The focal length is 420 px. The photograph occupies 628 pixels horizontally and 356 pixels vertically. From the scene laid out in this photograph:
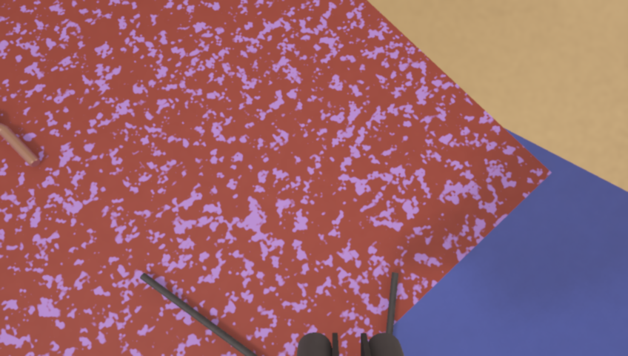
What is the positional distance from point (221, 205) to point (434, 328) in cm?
13.5

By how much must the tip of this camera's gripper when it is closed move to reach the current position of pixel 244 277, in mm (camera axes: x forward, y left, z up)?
(66, 52, 13)

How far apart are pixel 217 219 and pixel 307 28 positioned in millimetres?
140

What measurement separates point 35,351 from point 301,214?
6.05 inches

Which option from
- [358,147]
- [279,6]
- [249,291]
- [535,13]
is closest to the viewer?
[249,291]

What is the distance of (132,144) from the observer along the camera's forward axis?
25.3cm

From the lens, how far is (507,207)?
0.247m

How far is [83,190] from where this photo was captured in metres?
0.244

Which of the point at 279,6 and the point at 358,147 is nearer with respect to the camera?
the point at 358,147

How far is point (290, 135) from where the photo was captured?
0.846ft

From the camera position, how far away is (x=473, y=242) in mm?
240

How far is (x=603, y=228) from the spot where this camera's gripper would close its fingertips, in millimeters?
178

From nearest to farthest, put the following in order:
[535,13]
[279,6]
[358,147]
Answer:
[358,147] → [279,6] → [535,13]

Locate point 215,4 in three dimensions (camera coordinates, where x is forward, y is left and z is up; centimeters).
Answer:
(28.7, 6.7, 11.8)

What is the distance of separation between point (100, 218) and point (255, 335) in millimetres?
109

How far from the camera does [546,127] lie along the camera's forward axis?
3.949 ft

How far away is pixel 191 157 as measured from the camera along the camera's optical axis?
0.252 metres

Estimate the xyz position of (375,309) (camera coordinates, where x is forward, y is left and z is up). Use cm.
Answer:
(22.7, -3.3, -7.1)

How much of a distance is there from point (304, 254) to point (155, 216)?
8.7 cm

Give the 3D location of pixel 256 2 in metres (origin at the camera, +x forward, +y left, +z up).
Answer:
(0.288, 0.039, 0.120)

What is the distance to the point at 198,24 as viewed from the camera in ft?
0.923

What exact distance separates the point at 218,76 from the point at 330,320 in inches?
6.41

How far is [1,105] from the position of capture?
10.19 inches

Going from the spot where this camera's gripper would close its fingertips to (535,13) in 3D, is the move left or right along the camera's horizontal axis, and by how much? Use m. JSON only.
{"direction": "right", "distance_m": 0.682}

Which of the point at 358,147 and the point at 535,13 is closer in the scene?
the point at 358,147
